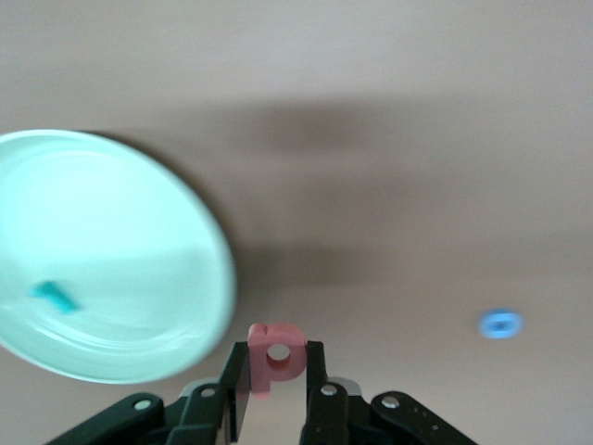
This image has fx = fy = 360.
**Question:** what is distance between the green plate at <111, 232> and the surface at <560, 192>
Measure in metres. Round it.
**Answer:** 0.31 meters

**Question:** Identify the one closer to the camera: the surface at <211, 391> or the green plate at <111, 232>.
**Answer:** the surface at <211, 391>

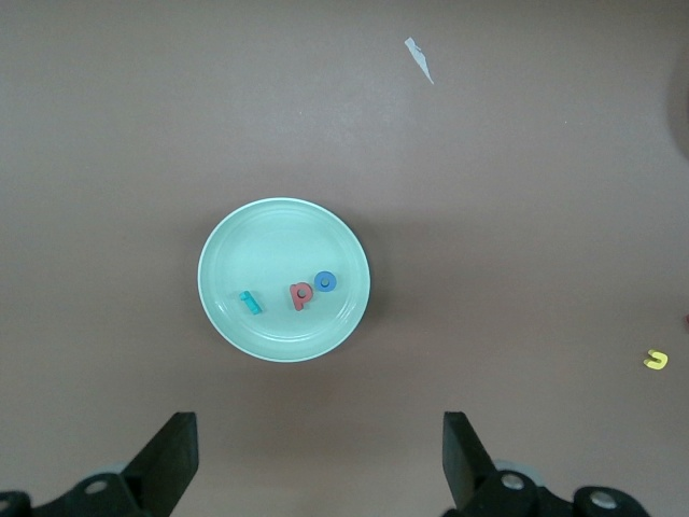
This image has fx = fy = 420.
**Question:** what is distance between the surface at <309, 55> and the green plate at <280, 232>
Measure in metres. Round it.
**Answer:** 0.20 meters

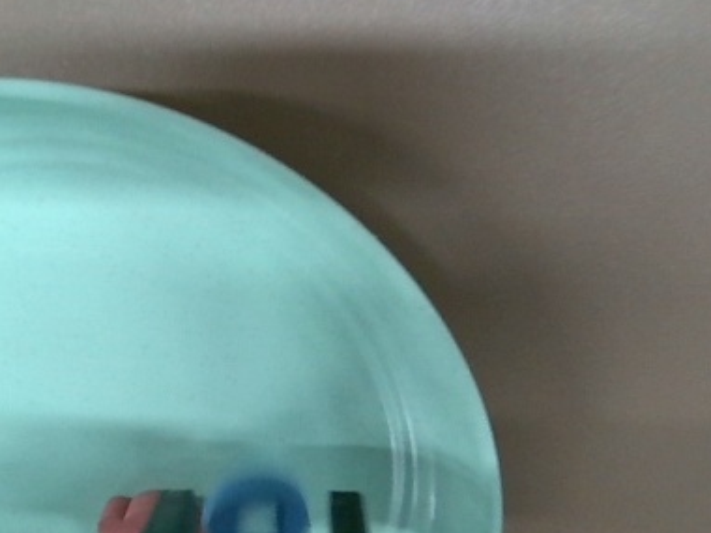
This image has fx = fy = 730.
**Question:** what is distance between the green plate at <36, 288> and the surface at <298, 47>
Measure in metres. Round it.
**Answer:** 0.08 meters

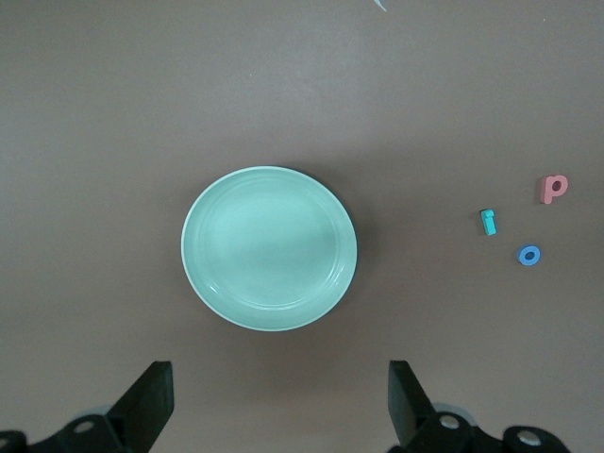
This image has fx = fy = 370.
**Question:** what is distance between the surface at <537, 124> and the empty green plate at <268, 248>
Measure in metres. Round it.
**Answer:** 0.33 meters

